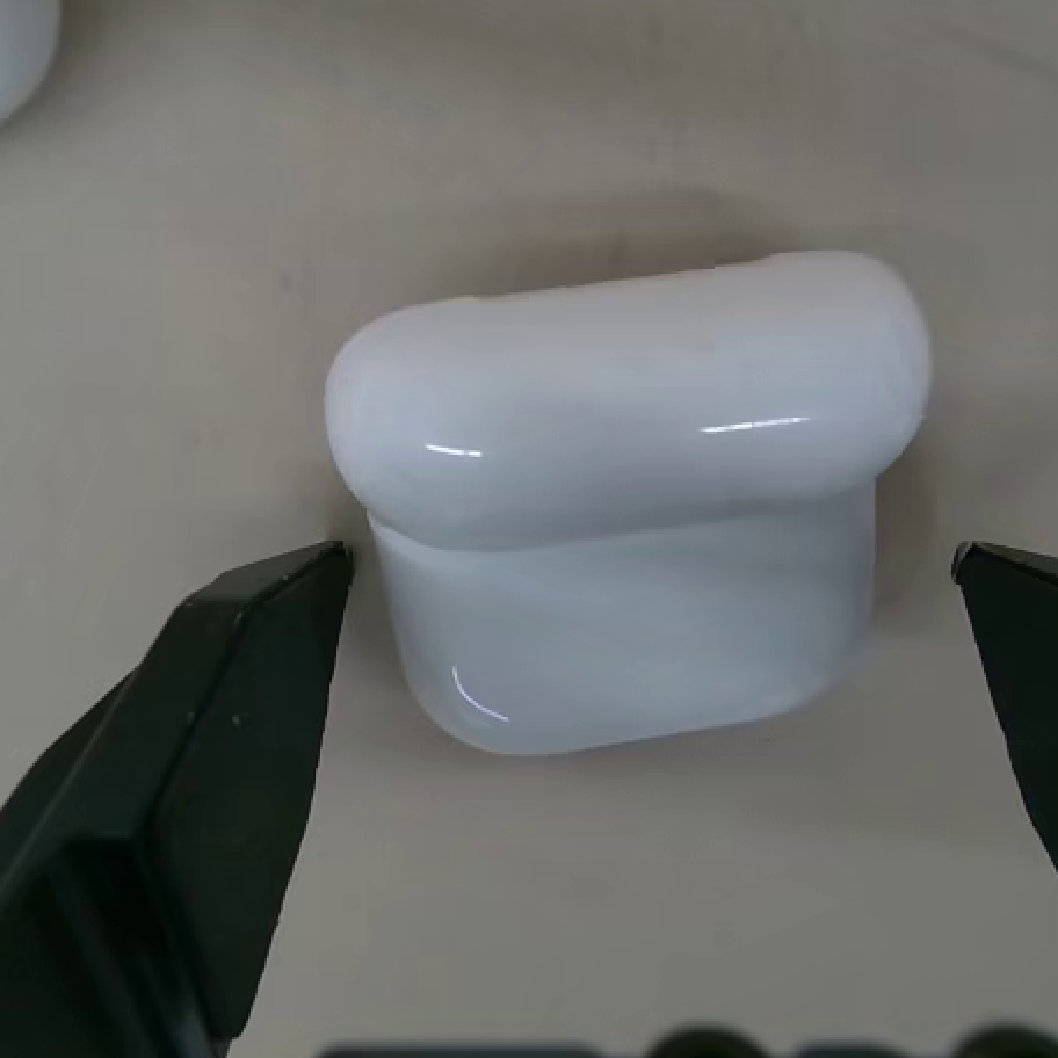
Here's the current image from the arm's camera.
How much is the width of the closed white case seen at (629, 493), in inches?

2

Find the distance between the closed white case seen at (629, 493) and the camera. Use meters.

0.08

